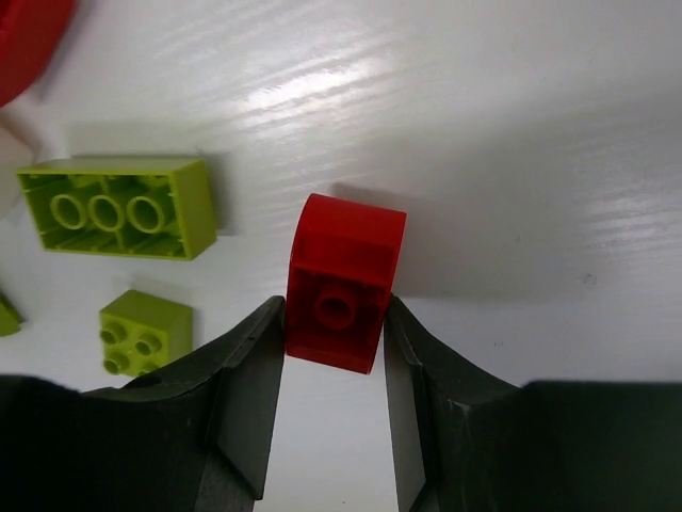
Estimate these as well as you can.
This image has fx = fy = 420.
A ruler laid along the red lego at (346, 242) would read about 5.5 cm.
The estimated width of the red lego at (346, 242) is 3.1 cm.
